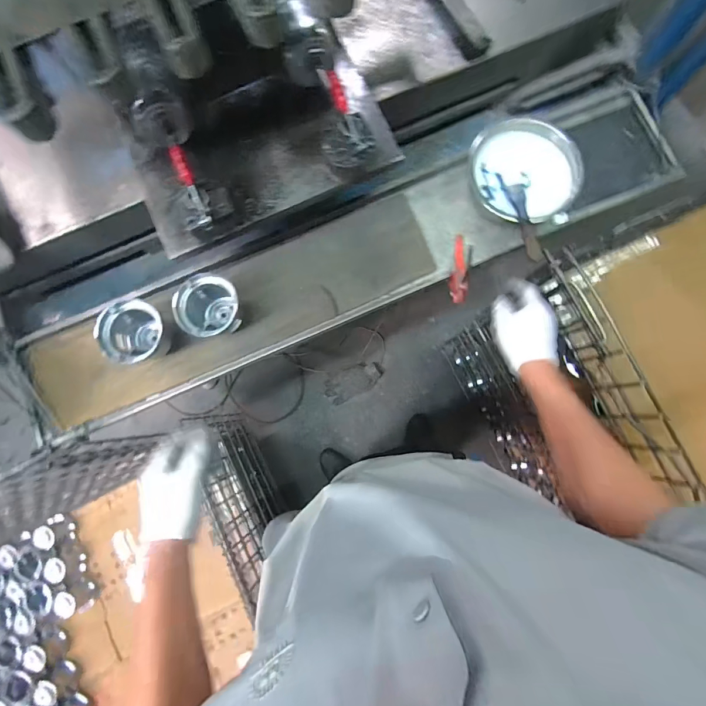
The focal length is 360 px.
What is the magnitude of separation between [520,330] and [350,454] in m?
0.975

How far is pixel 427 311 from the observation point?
137.9 cm

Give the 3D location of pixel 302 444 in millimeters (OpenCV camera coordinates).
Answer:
(-183, 334, 1314)

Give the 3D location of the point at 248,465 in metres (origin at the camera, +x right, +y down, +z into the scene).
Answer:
(-0.311, 0.338, 1.080)

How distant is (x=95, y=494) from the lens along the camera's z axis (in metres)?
1.022

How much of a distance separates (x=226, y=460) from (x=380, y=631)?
0.874 m

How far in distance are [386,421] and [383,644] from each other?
45.77 inches

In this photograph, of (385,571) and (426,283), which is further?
(426,283)

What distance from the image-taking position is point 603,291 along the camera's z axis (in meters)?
0.659

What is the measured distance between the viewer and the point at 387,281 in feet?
1.977

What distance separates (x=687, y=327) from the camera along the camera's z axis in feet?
1.959

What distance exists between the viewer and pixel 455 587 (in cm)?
20.3

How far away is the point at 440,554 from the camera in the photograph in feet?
0.782

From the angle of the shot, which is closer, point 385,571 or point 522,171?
point 385,571

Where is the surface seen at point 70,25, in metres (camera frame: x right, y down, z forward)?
(-0.213, -0.247, 0.272)

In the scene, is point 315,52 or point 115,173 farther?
point 115,173

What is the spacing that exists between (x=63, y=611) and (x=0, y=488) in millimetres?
742

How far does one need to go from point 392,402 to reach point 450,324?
368 mm

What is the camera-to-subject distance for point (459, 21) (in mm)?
585

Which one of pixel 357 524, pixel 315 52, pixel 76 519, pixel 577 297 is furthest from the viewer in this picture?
pixel 76 519

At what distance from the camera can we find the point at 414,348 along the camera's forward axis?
1393 millimetres

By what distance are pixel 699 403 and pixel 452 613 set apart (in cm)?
66.5

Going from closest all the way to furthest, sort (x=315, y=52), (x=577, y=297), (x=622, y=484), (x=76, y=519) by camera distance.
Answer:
(x=622, y=484), (x=315, y=52), (x=577, y=297), (x=76, y=519)
